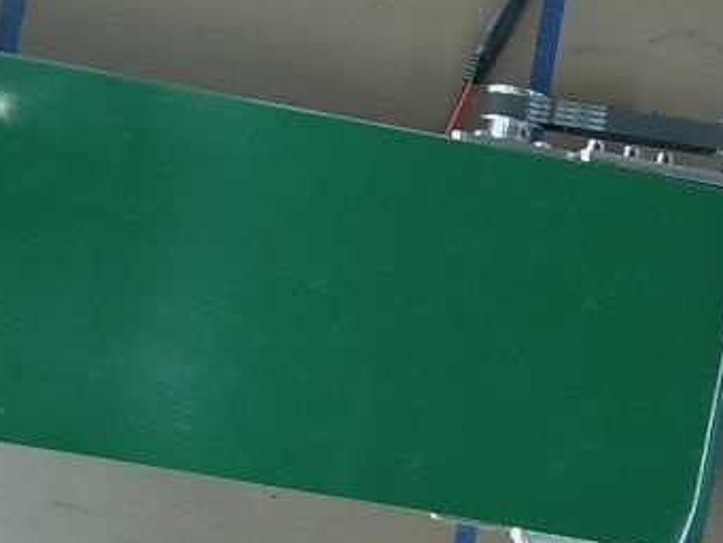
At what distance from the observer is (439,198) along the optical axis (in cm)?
38.7

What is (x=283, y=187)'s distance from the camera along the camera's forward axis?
389 mm

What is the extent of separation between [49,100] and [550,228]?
20.1 centimetres

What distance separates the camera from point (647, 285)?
38.5 centimetres

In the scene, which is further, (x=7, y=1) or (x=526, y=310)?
(x=7, y=1)

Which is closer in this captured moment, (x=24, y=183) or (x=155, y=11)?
(x=24, y=183)

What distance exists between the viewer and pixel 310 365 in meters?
0.39

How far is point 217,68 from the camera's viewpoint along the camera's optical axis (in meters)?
0.46

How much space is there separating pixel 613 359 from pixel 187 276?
173 mm

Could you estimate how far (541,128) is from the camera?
1.321 feet

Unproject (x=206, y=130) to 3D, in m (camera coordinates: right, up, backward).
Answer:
(-0.060, 0.055, -0.389)

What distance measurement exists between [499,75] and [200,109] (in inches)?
5.63

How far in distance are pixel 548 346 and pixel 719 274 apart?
0.07 m

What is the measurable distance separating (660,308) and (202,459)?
192mm

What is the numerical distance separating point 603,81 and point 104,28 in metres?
0.23

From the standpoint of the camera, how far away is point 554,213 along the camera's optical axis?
1.263ft

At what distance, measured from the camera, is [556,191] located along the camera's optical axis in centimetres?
38.4

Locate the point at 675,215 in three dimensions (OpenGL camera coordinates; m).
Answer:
(0.125, 0.022, -0.383)

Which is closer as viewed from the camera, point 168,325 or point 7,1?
point 168,325

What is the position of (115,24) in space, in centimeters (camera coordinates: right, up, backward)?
(-11.1, 11.2, -45.8)

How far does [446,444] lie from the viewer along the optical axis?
1.281 ft
